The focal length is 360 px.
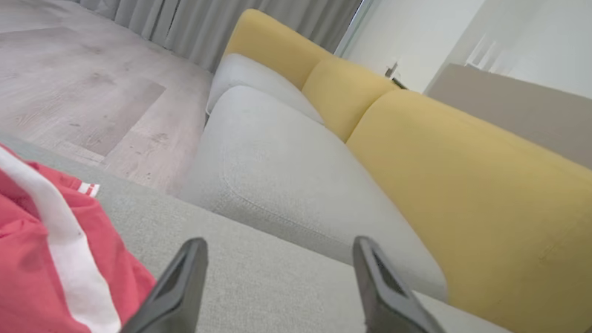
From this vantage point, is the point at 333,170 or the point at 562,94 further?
the point at 562,94

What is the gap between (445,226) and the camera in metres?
0.940

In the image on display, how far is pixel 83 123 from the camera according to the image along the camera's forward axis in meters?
1.276

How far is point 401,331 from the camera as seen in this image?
75 mm

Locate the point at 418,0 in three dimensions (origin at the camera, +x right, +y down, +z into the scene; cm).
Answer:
(77.1, -103.8, 248.4)

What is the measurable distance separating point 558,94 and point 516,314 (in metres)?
0.843

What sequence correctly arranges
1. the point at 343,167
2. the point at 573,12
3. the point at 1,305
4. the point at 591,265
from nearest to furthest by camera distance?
the point at 1,305 → the point at 591,265 → the point at 343,167 → the point at 573,12

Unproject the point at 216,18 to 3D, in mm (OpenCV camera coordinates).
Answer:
(-703, -1295, 3375)

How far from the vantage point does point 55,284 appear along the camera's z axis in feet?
0.495

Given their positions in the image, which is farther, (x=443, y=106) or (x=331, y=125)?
(x=331, y=125)

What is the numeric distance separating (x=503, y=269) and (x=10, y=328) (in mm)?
849

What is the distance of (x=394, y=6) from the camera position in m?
2.804

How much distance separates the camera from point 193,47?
11.233ft

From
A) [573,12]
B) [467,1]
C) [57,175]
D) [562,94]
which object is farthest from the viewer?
[467,1]

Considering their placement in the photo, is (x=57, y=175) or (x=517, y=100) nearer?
(x=57, y=175)

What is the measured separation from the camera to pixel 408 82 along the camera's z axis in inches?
84.01

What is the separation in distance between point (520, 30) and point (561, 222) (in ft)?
5.007

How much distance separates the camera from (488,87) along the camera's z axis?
1573 mm

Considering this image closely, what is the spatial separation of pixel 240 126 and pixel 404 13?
2.096 metres

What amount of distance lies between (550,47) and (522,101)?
0.538 metres

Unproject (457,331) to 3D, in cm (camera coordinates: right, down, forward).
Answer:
(21.4, 21.8, 46.2)

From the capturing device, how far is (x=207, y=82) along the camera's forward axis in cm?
295.4

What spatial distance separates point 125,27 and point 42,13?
101.7 cm
